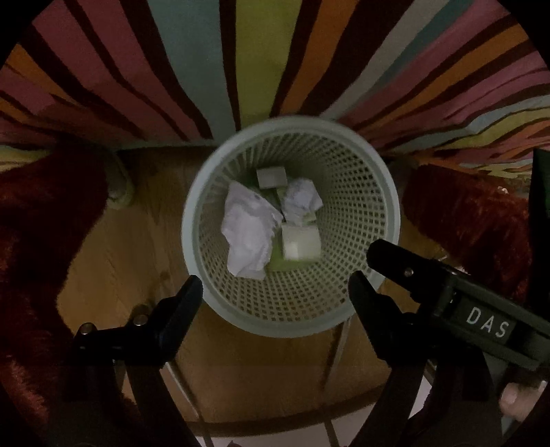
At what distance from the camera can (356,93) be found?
0.127 meters

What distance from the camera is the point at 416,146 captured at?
9.50 inches

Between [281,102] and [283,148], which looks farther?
[283,148]

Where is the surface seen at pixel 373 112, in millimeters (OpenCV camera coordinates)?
(89, -100, 158)

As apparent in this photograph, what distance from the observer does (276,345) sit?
1.591ft

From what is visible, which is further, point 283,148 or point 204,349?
point 204,349

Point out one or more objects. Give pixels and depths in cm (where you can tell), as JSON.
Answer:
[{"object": "pale green mesh wastebasket", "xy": [361, 206]}, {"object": "smaller paper ball", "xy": [303, 199], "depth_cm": 31.3}, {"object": "bright striped bedspread", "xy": [241, 68], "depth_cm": 10.2}, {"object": "large crumpled white paper", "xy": [248, 230], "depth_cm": 26.0}]

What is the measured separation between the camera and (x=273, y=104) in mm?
156

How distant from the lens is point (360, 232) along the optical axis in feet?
0.956

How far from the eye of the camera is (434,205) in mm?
253

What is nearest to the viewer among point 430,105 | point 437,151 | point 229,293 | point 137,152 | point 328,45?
point 328,45

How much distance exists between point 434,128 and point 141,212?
1.646 feet

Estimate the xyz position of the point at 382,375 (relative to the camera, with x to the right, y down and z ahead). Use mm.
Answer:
(448, 635, 626)

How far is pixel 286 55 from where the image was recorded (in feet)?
0.299

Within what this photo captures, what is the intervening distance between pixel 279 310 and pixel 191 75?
26.5 cm

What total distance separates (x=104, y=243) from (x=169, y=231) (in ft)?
0.579

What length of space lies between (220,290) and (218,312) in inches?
1.03

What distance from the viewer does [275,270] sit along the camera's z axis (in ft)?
1.153
